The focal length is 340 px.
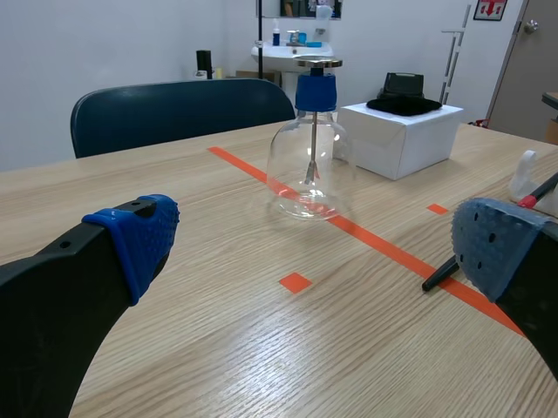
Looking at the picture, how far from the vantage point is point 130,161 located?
1.600 feet

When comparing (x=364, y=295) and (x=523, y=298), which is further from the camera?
(x=364, y=295)

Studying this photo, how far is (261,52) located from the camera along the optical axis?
1.909 metres

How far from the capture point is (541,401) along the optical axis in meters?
0.195

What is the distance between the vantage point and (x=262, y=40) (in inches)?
86.70

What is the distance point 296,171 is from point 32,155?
187.4 cm

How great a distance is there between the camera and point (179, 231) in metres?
0.335

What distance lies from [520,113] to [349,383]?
2.911 m

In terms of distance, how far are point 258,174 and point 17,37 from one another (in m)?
1.695

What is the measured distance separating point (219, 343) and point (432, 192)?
0.335 meters

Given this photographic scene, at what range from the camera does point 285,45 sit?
6.991 feet

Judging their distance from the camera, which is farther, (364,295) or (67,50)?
(67,50)

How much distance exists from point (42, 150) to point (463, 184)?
6.365ft

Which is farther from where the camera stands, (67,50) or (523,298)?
(67,50)

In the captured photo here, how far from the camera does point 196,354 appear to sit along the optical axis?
212 millimetres

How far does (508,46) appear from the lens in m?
2.295

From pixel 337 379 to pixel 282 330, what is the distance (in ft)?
0.159

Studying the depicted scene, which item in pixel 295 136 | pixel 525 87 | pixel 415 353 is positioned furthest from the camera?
pixel 525 87

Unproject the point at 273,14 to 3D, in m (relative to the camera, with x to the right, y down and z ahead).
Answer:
(-0.055, -1.281, 2.164)

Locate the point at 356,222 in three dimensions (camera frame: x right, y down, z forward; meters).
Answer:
(0.078, 0.008, 0.361)

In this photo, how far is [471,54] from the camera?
240.8cm

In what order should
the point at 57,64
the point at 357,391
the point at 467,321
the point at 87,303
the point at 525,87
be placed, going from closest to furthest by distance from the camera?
the point at 87,303 → the point at 357,391 → the point at 467,321 → the point at 57,64 → the point at 525,87

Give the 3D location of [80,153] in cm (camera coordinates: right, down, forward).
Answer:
(-30.6, -9.4, 51.7)
